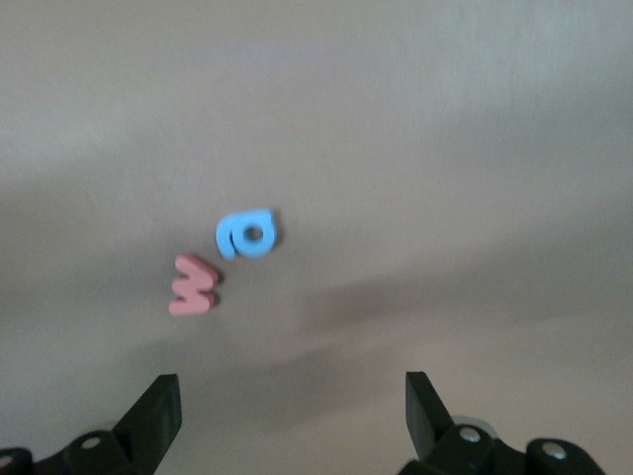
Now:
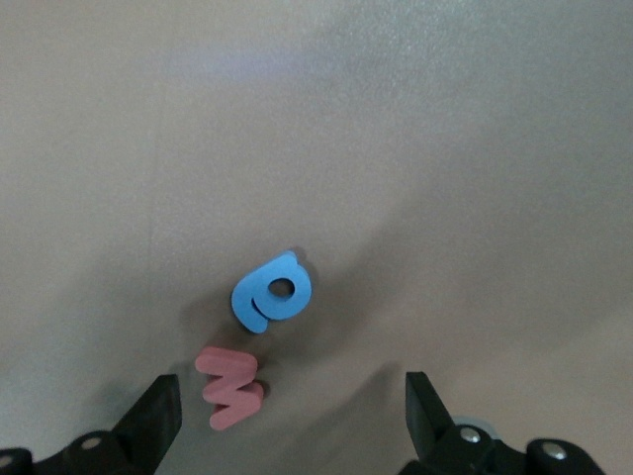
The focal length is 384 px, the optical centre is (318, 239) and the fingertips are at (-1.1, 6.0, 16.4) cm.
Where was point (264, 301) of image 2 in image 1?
[238, 238]
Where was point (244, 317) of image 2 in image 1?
[221, 243]
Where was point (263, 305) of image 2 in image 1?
[237, 240]
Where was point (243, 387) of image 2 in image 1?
[202, 292]
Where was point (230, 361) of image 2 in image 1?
[199, 270]
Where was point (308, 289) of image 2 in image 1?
[272, 241]
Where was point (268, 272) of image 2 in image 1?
[247, 218]
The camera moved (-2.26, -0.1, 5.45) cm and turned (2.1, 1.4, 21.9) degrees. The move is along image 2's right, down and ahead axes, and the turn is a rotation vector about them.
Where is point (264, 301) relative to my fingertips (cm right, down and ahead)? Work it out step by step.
Match in image 1: (238, 238)
Lens distortion: small
With the camera's turn undone = (238, 238) rotated by (-2.1, -1.4, -21.9) degrees = (236, 284)
Disparity in x = 236 − 264 = -28 px
Pixels from centre = 236 − 318 = -82 px
Depth = (focal length × move right − pixels from centre × move ahead) / disparity = (384 × (-2.26) − (-82) × 5.45) / (-28) = (-867.84 − (-446.9)) / (-28) = -420.94 / (-28) = 15.0 cm
Right of the camera = (x − centre x) × depth / focal length = (264 − 318) × 15.0 / 384 = -2.1 cm
Down from the camera = (y − centre y) × depth / focal length = (301 − 239) × 15.0 / 384 = 2.4 cm
Offset = (right, down, depth) − fingertips = (-2.1, 2.4, 15.0) − (-1.1, 6.0, 16.4) = (-1.0, -3.6, -1.4) cm
Between the fingers? no
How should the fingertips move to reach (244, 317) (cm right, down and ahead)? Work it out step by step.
Match in image 1: (221, 243)
Lens distortion: small
With the camera's turn undone = (221, 243) rotated by (-2.1, -1.4, -21.9) degrees = (222, 295)
Disparity in x = 222 − 244 = -22 px
Pixels from centre = 222 − 318 = -96 px
Depth = (focal length × move right − pixels from centre × move ahead) / disparity = (384 × (-2.26) − (-96) × 5.45) / (-22) = (-867.84 − (-523.2)) / (-22) = -344.64 / (-22) = 15.7 cm
Right of the camera = (x − centre x) × depth / focal length = (244 − 318) × 15.7 / 384 = -3.0 cm
Down from the camera = (y − centre y) × depth / focal length = (317 − 239) × 15.7 / 384 = 3.2 cm
Offset = (right, down, depth) − fingertips = (-3.0, 3.2, 15.7) − (-1.1, 6.0, 16.4) = (-1.9, -2.8, -0.7) cm
Between the fingers? no
